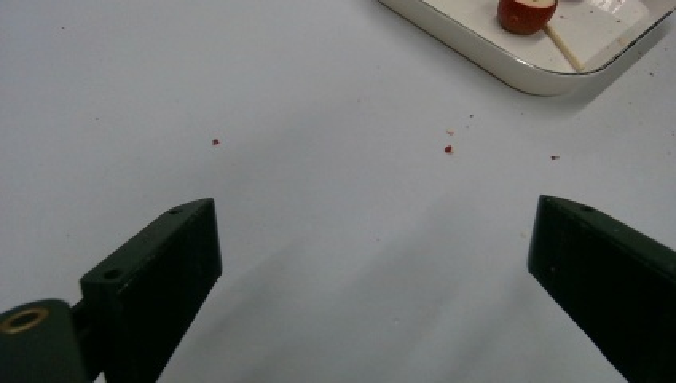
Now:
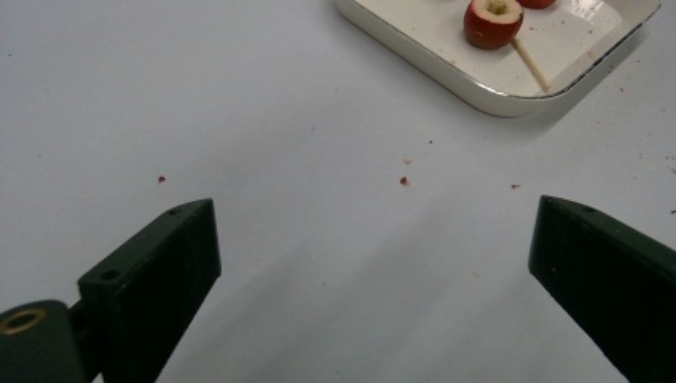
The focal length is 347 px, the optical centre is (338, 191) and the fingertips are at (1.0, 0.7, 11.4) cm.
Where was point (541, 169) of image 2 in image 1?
[578, 143]
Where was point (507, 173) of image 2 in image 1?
[545, 146]
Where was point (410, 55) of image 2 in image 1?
[449, 35]
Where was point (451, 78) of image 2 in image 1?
[489, 56]
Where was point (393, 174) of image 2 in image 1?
[435, 145]
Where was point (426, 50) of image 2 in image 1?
[464, 28]
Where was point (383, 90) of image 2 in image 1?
[422, 68]
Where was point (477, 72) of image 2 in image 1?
[513, 51]
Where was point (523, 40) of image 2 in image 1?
[554, 26]
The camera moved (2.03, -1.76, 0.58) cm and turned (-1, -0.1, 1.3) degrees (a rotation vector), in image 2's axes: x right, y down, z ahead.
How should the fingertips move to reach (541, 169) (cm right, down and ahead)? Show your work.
Same point in image 1: (578, 143)
Lens distortion: small
Corrected for the turn = (578, 143) rotated by (1, 0.1, -1.3) degrees = (578, 131)
Parallax in y = 131 - 169 = -38 px
Pixels from centre = 131 - 191 = -60 px
Depth = (focal length × move down - pixels from centre × move ahead) / parallax = (347 × (-1.76) - (-60) × 0.58) / (-38) = (-610.72 - (-34.8)) / (-38) = -575.92 / (-38) = 15.2 cm
Right of the camera = (x - centre x) × depth / focal length = (541 - 338) × 15.2 / 347 = 8.9 cm
Down from the camera = (y - centre y) × depth / focal length = (169 - 191) × 15.2 / 347 = -1.0 cm
Offset = (right, down, depth) - fingertips = (8.9, -1.0, 15.2) - (1.0, 0.7, 11.4) = (7.9, -1.7, 3.8) cm
Between the fingers? no
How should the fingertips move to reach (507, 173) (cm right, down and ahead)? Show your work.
Same point in image 1: (545, 146)
Lens distortion: small
Corrected for the turn = (545, 146) rotated by (1, 0.1, -1.3) degrees = (545, 135)
Parallax in x = 545 - 507 = 38 px
Pixels from centre = 545 - 338 = 207 px
Depth = (focal length × move right - pixels from centre × move ahead) / parallax = (347 × 2.03 - 207 × 0.58) / 38 = (704.41 - 120.06) / 38 = 584.35 / 38 = 15.4 cm
Right of the camera = (x - centre x) × depth / focal length = (507 - 338) × 15.4 / 347 = 7.5 cm
Down from the camera = (y - centre y) × depth / focal length = (173 - 191) × 15.4 / 347 = -0.8 cm
Offset = (right, down, depth) - fingertips = (7.5, -0.8, 15.4) - (1.0, 0.7, 11.4) = (6.5, -1.5, 4.0) cm
Between the fingers? no
